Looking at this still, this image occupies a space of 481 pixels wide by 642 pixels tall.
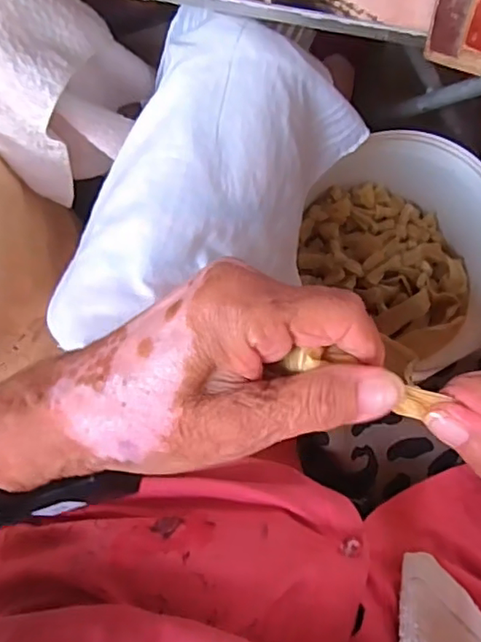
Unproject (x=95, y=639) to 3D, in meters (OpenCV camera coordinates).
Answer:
(-0.057, 0.127, 0.232)

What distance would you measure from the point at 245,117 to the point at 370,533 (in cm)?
28.3

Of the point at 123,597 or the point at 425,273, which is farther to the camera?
the point at 425,273

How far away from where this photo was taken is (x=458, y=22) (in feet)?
1.165

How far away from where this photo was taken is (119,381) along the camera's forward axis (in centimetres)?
18.8

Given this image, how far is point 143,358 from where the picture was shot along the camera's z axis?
0.186 m

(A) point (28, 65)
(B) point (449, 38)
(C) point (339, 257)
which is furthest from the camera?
(C) point (339, 257)

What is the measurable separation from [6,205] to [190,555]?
350 mm

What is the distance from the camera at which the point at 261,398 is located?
0.602 feet

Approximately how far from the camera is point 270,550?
27.9 centimetres

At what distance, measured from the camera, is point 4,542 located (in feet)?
1.132

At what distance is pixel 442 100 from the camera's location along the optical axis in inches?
23.07

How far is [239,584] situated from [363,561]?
0.063 metres

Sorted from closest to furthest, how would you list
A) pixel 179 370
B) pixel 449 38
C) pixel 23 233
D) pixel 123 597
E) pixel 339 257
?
pixel 179 370 < pixel 123 597 < pixel 449 38 < pixel 23 233 < pixel 339 257

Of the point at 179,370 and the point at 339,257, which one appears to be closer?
the point at 179,370

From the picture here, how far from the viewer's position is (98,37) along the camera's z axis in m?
0.493

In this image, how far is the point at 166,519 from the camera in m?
0.304

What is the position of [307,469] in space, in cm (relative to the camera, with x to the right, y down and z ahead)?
(4.6, 9.9, 37.4)

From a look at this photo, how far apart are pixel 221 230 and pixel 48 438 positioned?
22.4cm

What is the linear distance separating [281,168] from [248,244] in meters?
0.063

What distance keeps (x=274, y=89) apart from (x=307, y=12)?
55mm

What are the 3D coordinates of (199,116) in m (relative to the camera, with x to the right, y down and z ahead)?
(-0.026, -0.137, 0.390)
